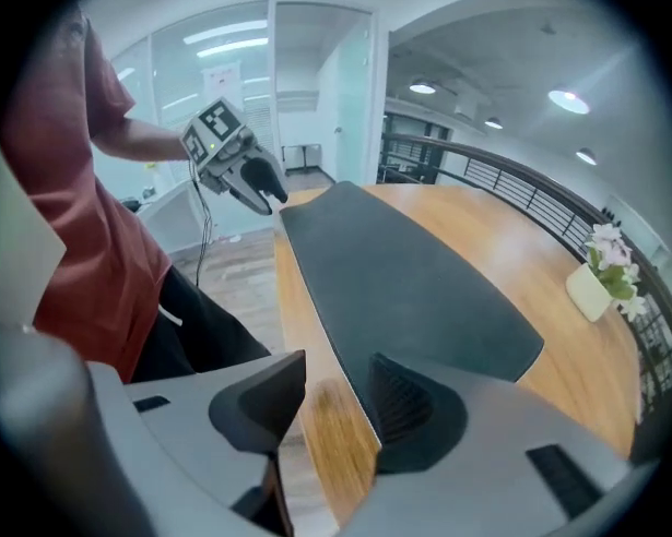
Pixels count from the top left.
1. Which of the spot at <299, 266> and the spot at <270, 130> is at the front, depth-wise?
[A] the spot at <299, 266> [B] the spot at <270, 130>
[A] the spot at <299, 266>
2. 250 cm — is the spot at <425, 167> closer than that to the camera?
[A] No [B] Yes
[B] Yes
3. Which is at less depth: the spot at <415, 204> or the spot at <360, 272>?
[A] the spot at <360, 272> [B] the spot at <415, 204>
[A] the spot at <360, 272>
4. What's the distance between the spot at <303, 172> and the spot at <231, 259>?
[A] 374.3 cm [B] 668.8 cm [C] 209.5 cm [D] 1195.0 cm
[A] 374.3 cm
5. Say which is nearer to the lens: the spot at <231, 259> or the spot at <303, 172>.
[A] the spot at <231, 259> [B] the spot at <303, 172>
[A] the spot at <231, 259>
